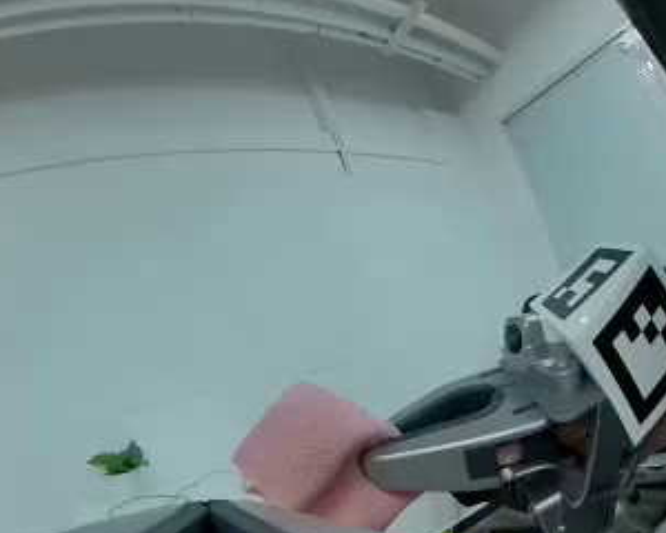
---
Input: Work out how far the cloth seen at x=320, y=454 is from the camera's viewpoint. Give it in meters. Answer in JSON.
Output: {"estimate_m": 0.18}
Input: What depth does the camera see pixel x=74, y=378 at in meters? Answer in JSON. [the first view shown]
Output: {"estimate_m": 0.90}
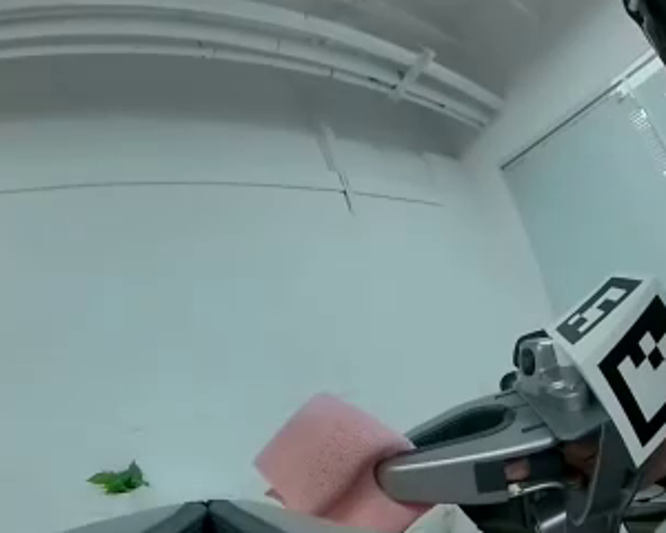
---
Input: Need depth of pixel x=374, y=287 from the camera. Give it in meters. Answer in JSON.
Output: {"estimate_m": 1.90}
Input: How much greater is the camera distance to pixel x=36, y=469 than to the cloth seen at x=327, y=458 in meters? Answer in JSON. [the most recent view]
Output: {"estimate_m": 0.51}
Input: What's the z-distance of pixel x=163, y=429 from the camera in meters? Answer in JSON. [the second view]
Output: {"estimate_m": 1.03}
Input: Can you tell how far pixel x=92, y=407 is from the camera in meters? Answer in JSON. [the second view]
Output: {"estimate_m": 0.91}
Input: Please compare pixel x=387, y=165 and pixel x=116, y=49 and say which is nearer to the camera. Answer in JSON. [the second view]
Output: {"estimate": "pixel x=116, y=49"}
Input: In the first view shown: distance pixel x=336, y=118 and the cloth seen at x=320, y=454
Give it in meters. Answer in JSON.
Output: {"estimate_m": 2.16}
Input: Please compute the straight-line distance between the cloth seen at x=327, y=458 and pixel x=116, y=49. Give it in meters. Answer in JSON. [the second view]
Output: {"estimate_m": 1.89}
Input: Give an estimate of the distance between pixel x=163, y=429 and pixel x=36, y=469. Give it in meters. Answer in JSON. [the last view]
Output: {"estimate_m": 0.51}
